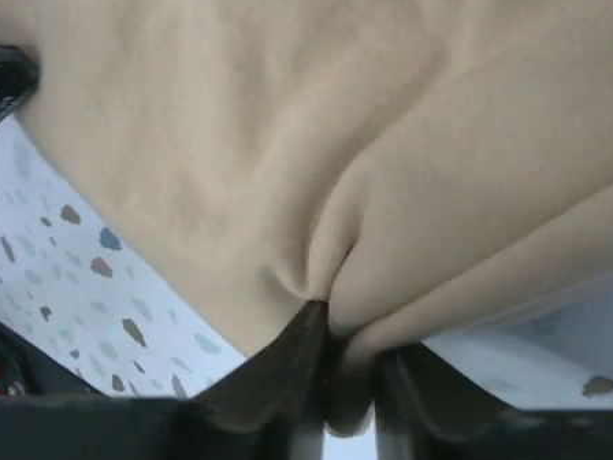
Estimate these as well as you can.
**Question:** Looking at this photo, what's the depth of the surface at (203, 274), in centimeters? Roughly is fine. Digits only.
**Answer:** 16

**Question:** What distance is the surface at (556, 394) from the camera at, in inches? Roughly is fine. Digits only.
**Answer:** 6

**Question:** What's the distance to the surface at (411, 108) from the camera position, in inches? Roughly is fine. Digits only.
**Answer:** 4

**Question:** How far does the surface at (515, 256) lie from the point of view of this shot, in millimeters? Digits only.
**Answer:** 101

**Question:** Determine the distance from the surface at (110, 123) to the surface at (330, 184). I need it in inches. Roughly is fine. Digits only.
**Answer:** 3

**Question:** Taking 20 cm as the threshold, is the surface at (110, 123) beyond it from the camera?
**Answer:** no

